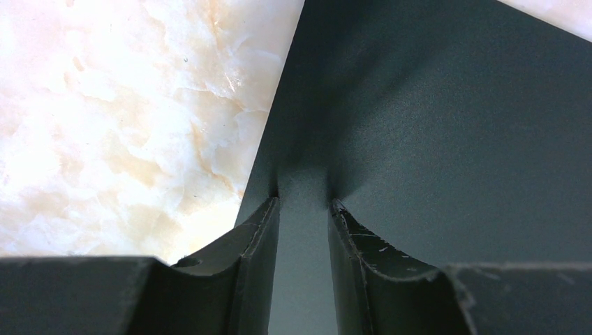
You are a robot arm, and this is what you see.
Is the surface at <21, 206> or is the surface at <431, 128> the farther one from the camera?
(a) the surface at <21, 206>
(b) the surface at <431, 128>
(a) the surface at <21, 206>
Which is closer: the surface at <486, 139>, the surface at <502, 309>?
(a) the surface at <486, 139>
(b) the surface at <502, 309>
(b) the surface at <502, 309>
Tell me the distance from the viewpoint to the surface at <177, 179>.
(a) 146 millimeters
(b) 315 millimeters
(a) 146 millimeters
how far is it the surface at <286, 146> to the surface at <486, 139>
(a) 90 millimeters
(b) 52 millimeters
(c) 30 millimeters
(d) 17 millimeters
(a) 90 millimeters
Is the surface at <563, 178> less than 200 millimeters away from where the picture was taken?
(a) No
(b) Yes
(b) Yes
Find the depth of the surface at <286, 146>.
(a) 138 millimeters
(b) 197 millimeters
(a) 138 millimeters
